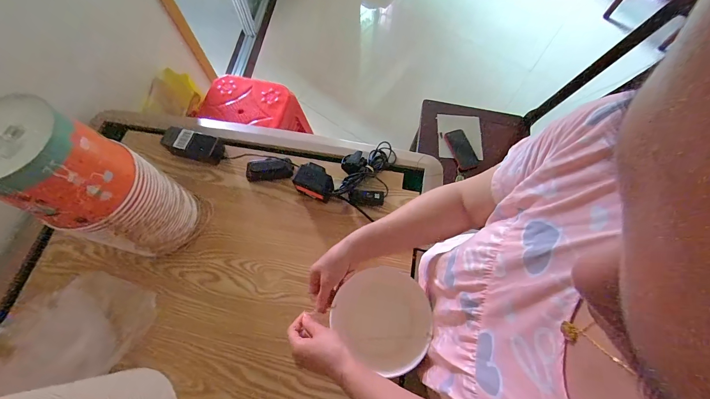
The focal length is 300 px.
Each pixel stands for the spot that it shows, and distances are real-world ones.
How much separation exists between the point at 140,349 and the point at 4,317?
0.228m

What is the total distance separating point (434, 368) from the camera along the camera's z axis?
17.35 inches

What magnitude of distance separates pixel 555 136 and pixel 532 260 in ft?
0.389

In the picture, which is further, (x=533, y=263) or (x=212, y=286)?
(x=212, y=286)

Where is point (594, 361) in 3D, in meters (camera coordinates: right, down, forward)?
(0.172, 0.116, 0.218)

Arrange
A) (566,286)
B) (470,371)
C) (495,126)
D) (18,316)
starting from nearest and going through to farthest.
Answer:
(566,286) < (470,371) < (18,316) < (495,126)

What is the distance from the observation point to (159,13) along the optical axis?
3.715ft

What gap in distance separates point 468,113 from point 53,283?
1.308 m

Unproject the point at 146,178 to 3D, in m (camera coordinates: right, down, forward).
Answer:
(-0.365, -0.036, 0.531)

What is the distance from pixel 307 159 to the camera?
0.733 m

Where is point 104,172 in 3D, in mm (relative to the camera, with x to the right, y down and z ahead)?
(-371, -39, 449)

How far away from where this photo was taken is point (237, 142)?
0.761 metres

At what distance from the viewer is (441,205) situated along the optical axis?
0.472m

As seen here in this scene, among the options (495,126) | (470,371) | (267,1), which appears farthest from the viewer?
(267,1)

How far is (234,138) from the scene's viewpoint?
30.30 inches

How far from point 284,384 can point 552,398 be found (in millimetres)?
475

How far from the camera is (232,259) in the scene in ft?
2.141

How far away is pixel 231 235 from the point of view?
68.0 centimetres

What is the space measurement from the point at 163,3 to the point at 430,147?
1113 millimetres

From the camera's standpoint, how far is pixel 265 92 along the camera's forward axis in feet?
3.361

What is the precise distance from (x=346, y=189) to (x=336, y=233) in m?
0.099

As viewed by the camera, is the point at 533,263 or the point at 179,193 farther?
the point at 179,193

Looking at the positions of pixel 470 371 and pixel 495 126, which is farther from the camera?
pixel 495 126
